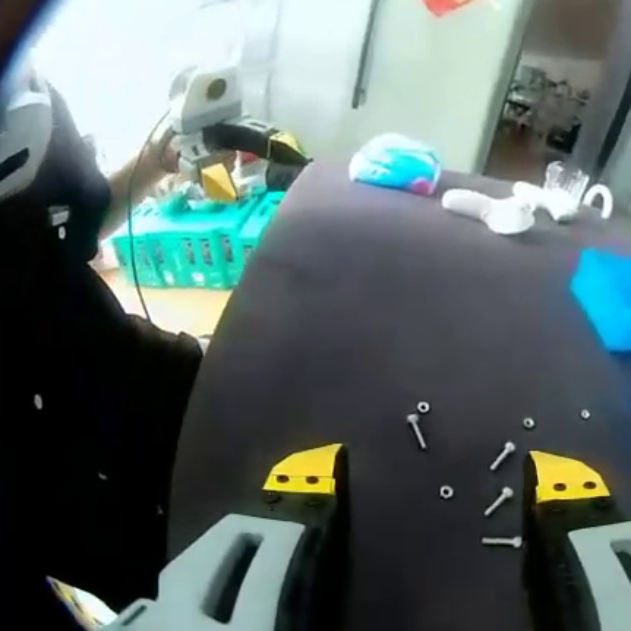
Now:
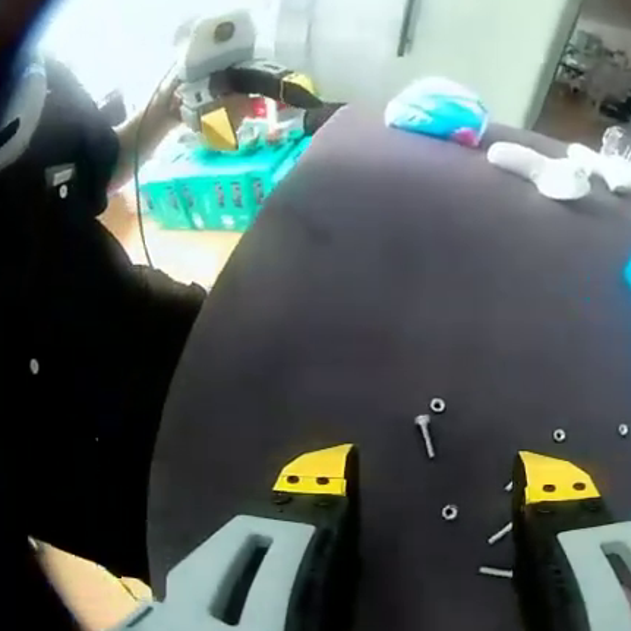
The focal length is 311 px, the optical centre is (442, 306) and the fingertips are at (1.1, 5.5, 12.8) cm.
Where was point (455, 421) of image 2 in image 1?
[440, 418]
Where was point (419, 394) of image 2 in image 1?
[405, 399]
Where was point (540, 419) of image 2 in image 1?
[511, 411]
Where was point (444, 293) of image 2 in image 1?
[416, 319]
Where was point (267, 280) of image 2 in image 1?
[264, 316]
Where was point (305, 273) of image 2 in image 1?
[296, 309]
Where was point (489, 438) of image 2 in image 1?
[471, 429]
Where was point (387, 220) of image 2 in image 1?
[361, 262]
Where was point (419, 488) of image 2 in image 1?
[414, 474]
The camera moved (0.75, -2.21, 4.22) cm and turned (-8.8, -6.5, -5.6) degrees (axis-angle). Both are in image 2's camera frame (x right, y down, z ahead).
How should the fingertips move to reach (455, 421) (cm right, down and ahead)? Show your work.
Match in image 1: (440, 418)
Lens distortion: small
Without the rotation = (440, 418) rotated by (8.8, 6.5, 5.6) degrees = (467, 368)
Shift in y = 368 − 421 = -53 px
Pixels from centre = 368 − 306 = 62 px
Depth = (focal length × move down − pixels from centre × move ahead) ÷ shift = (311 × (-2.21) − 62 × 4.22) ÷ (-53) = (-687.31 − 261.64) ÷ (-53) = -948.95 ÷ (-53) = 17.9 cm
Right of the camera ≈ 0.8 cm
Down from the camera ≈ 7.0 cm
Offset = (right, down, depth) − fingertips = (0.8, 7.0, 17.9) − (1.1, 5.5, 12.8) = (-0.3, 1.5, 5.1) cm
Between the fingers? no
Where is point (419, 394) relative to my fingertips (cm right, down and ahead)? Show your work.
Match in image 1: (405, 399)
Lens distortion: small
Without the rotation = (405, 399) rotated by (8.8, 6.5, 5.6) degrees = (435, 346)
Shift in y = 346 − 394 = -48 px
Pixels from centre = 346 − 306 = 40 px
Depth = (focal length × move down − pixels from centre × move ahead) ÷ shift = (311 × (-2.21) − 40 × 4.22) ÷ (-48) = (-687.31 − 168.8) ÷ (-48) = -856.11 ÷ (-48) = 17.8 cm
Right of the camera ≈ -1.4 cm
Down from the camera ≈ 5.2 cm
Offset = (right, down, depth) − fingertips = (-1.4, 5.2, 17.8) − (1.1, 5.5, 12.8) = (-2.5, -0.3, 5.0) cm
Between the fingers? no
